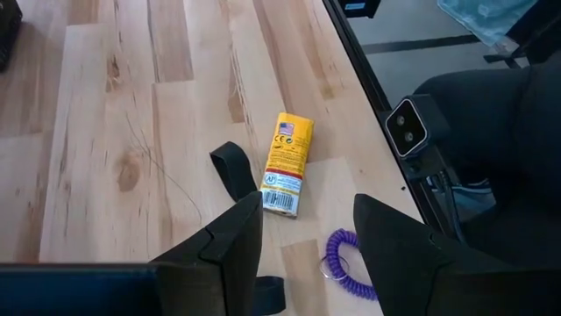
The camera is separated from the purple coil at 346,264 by twenty-three centimetres.
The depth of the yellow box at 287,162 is twenty-five centimetres.
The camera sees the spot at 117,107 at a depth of twenty-eight centimetres.
